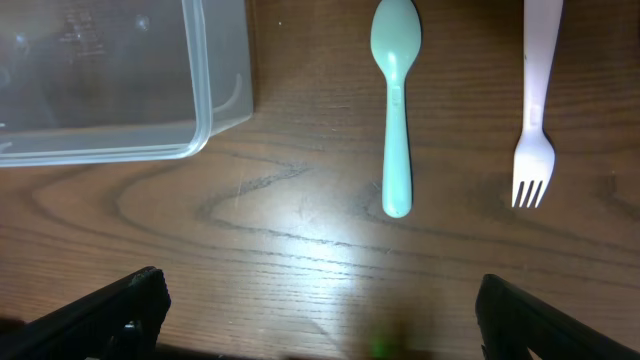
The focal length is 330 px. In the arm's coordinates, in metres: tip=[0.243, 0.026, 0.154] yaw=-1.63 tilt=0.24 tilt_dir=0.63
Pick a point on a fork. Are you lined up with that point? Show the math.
Fork: pixel (534, 159)
Going straight down, the gripper lands at: (351, 172)
Error right in the picture ~ 0.126 m
Error up in the picture ~ 0.017 m
Picture right, in the arm's axes = (cos(yaw), sin(yaw)) = (cos(-1.63), sin(-1.63)) = (-0.059, -0.998)
Picture up, in the arm's axes = (-sin(yaw), cos(yaw)) = (0.998, -0.059)
Move = error right * picture right + error up * picture up = 0.126 * (-0.059, -0.998) + 0.017 * (0.998, -0.059) = (0.010, -0.127) m
Target = tip + move = (0.243, 0.026) + (0.010, -0.127) = (0.253, -0.101) m
Length of the move = sqrt(0.010**2 + (-0.127)**2) = 0.127 m
Lined up (within 0.02 m)? 0.127 >= 0.02, so no
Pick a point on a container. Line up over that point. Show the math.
Container: pixel (125, 70)
Going straight down, the gripper lands at: (351, 172)
Error right in the picture ~ -0.189 m
Error up in the picture ~ 0.079 m
Picture right, in the arm's axes = (cos(yaw), sin(yaw)) = (cos(-1.63), sin(-1.63)) = (-0.059, -0.998)
Picture up, in the arm's axes = (-sin(yaw), cos(yaw)) = (0.998, -0.059)
Move = error right * picture right + error up * picture up = -0.189 * (-0.059, -0.998) + 0.079 * (0.998, -0.059) = (0.090, 0.184) m
Target = tip + move = (0.243, 0.026) + (0.090, 0.184) = (0.333, 0.210) m
Length of the move = sqrt(0.090**2 + 0.184**2) = 0.205 m
Lined up before moving (within 0.02 m)? 0.205 >= 0.02, so no
